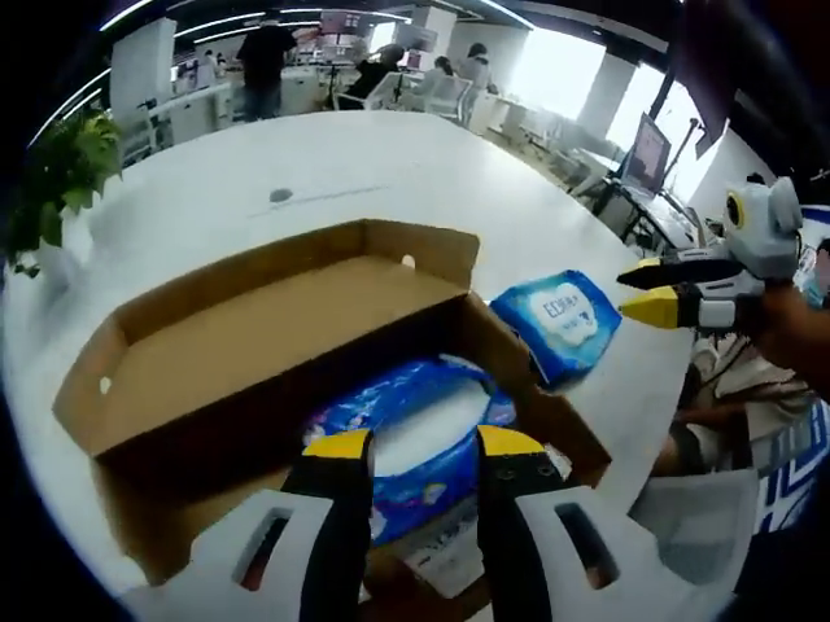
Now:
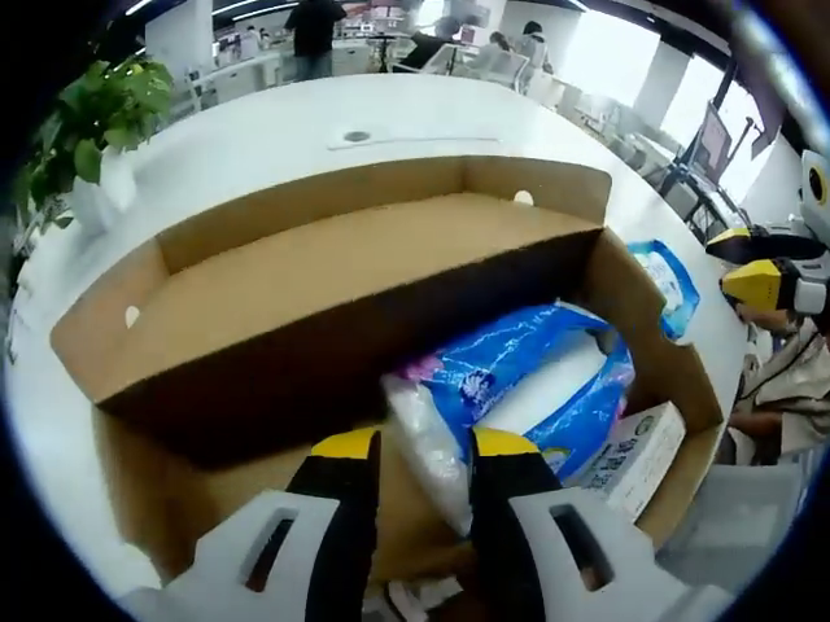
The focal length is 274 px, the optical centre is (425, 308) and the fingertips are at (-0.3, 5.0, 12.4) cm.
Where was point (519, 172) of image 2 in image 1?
[405, 238]
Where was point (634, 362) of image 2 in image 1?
[515, 404]
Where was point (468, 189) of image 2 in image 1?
[367, 253]
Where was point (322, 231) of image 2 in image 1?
[249, 302]
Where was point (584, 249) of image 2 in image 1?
[456, 310]
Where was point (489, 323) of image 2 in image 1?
[382, 377]
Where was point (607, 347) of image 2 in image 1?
[491, 391]
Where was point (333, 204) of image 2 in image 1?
[253, 278]
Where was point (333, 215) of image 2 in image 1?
[254, 288]
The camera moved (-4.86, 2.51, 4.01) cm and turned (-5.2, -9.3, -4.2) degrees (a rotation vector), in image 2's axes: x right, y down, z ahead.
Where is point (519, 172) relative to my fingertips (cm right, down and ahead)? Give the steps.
Match in image 1: (405, 238)
Lens distortion: too large to triangulate
Depth ≈ 19.4 cm
Right of the camera ≈ 7.6 cm
Down from the camera ≈ -11.0 cm
From the fingertips = (right, down, depth) − fingertips = (7.6, -11.0, 19.4) − (-0.3, 5.0, 12.4) = (7.9, -16.0, 7.0) cm
Between the fingers? no
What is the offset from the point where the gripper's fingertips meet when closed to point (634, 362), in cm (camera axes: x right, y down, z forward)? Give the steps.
Match in image 1: (515, 404)
Lens distortion: too large to triangulate
Depth ≈ 13.9 cm
Right of the camera ≈ 13.8 cm
Down from the camera ≈ 3.5 cm
From the fingertips = (right, down, depth) − fingertips = (13.8, 3.5, 13.9) − (-0.3, 5.0, 12.4) = (14.1, -1.5, 1.5) cm
Between the fingers? no
